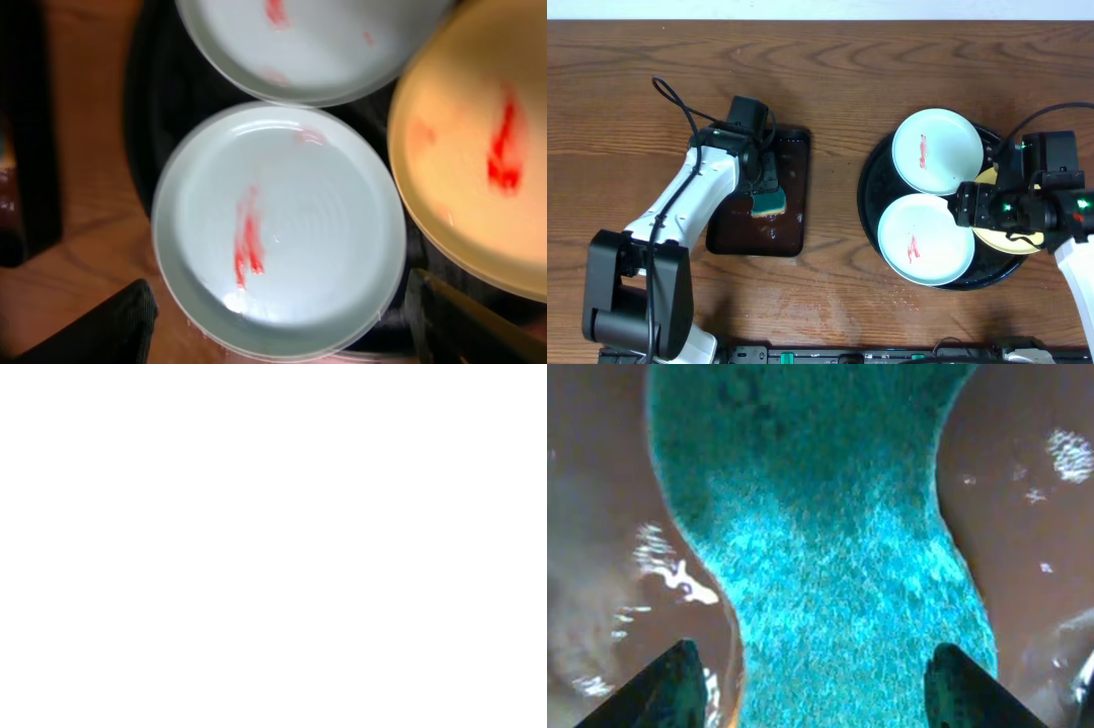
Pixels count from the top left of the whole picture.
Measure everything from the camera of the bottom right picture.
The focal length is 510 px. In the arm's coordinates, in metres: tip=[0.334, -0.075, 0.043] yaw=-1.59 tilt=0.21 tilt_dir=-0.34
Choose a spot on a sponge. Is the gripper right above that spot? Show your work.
Sponge: at (828, 473)
Spot straight below the gripper: (802, 576)
Gap right in the image ≈ 0.006 m
Gap up in the image ≈ 0.028 m
Image right, in the arm's axes = (cos(yaw), sin(yaw)) = (cos(-1.59), sin(-1.59)) = (-0.019, -1.000)
Image up, in the arm's axes = (-sin(yaw), cos(yaw)) = (1.000, -0.019)
Move = gap right × image right + gap up × image up = 0.006 × (-0.019, -1.000) + 0.028 × (1.000, -0.019) = (0.028, -0.007) m
Target = tip + move = (0.334, -0.075) + (0.028, -0.007) = (0.362, -0.082) m
Distance to move = √(0.028² + (-0.007)²) = 0.029 m
Lined up (within 0.02 m)? 0.029 ≥ 0.02, so no
